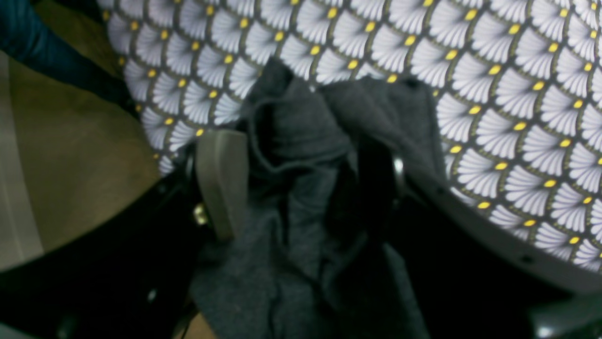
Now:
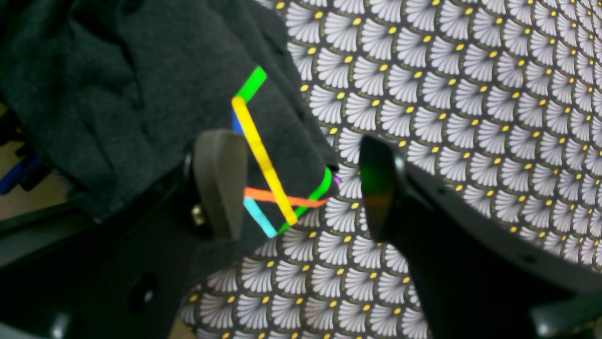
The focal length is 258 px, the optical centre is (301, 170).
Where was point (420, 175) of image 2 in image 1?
on the gripper
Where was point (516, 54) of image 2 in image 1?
out of view
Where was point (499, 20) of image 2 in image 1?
out of view
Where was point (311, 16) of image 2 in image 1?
[518, 223]
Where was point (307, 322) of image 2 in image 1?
out of view
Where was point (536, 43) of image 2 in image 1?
out of view
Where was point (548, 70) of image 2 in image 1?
out of view
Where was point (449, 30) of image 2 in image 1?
out of view
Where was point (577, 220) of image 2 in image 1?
out of view
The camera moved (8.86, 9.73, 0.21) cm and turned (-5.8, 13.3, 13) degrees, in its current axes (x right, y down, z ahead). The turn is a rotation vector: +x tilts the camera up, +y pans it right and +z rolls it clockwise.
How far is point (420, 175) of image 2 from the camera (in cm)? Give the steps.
In image 1: it moves with the camera, so can't triangulate
Estimated depth: about 8.2 cm
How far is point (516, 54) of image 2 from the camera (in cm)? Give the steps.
In image 1: out of view, so can't triangulate
Estimated depth: about 20.3 cm
